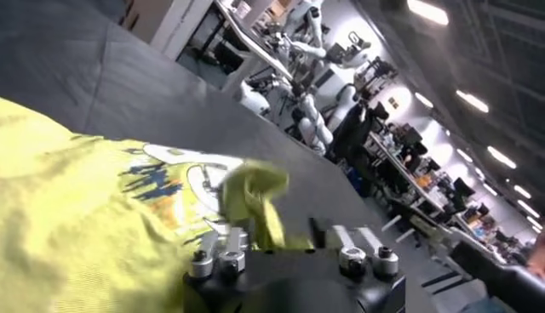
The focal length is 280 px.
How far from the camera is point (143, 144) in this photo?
11.54 inches

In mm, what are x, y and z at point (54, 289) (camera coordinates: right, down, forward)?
(-126, 76, 160)

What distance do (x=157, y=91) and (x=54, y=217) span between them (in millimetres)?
252

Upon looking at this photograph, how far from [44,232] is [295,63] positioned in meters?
3.039

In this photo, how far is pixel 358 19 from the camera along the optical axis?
534.0 centimetres

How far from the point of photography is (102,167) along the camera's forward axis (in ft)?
0.779

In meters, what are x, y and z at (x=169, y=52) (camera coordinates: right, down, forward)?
(-0.409, -0.413, 1.094)

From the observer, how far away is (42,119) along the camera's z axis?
229 millimetres

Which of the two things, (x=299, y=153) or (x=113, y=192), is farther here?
(x=299, y=153)

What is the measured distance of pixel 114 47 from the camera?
1.297 ft

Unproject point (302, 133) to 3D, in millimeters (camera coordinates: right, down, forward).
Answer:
(220, -184, 2102)

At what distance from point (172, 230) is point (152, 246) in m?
0.026

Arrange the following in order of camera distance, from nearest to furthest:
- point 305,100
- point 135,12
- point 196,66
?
point 135,12, point 305,100, point 196,66

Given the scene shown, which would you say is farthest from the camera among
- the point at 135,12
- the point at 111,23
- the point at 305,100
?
the point at 305,100

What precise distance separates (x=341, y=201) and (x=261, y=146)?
0.256m

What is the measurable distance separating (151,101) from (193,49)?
3.076 m

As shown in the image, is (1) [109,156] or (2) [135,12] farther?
(2) [135,12]

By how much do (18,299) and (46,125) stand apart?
0.462ft

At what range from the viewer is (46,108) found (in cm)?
24.5

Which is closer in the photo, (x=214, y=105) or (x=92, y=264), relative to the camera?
(x=92, y=264)

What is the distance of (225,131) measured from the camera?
0.472m

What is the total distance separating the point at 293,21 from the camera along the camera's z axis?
9.121ft

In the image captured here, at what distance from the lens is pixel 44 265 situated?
0.164m
